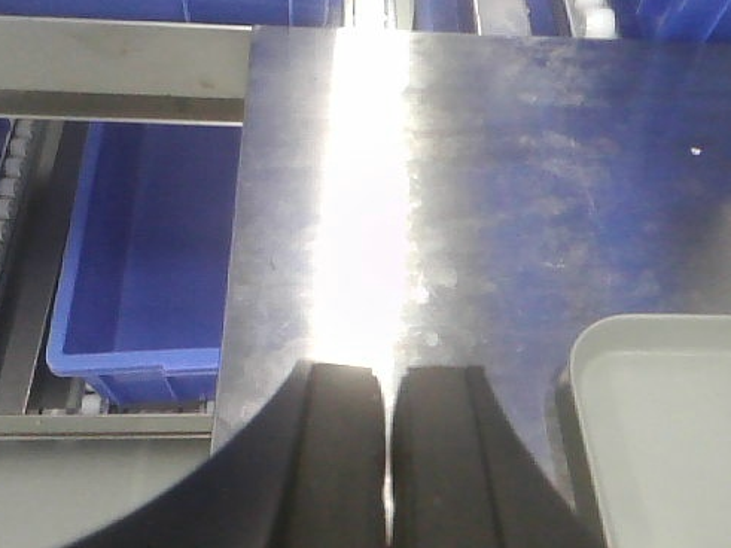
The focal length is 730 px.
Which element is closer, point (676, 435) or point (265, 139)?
point (676, 435)

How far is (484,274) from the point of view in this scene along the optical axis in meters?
0.356

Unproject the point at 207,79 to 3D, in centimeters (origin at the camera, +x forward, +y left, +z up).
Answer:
(51.7, 11.2, 13.8)

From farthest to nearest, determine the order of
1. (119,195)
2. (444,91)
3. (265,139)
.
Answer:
(119,195) → (444,91) → (265,139)

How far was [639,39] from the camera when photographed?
484mm

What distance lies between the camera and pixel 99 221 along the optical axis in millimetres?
885

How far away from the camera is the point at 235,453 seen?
0.305 feet

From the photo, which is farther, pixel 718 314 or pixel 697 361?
pixel 718 314

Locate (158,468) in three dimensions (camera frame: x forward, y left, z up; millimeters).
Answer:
(1018, 281, -264)

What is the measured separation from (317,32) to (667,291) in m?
0.261

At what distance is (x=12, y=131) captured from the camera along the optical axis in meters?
1.130

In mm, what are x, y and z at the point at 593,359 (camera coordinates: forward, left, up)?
(324, -100, -37)

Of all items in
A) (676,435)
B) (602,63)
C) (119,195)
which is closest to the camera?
(676,435)

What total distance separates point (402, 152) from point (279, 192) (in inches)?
2.90

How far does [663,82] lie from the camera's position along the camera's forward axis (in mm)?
457

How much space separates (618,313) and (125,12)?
0.350 metres

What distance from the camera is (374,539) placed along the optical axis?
82 mm

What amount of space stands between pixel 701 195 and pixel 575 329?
0.410 ft

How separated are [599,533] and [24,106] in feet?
1.568

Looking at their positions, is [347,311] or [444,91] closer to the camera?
[347,311]

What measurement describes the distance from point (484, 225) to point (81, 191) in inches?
24.51

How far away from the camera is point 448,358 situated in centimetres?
32.7

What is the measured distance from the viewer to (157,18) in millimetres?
471
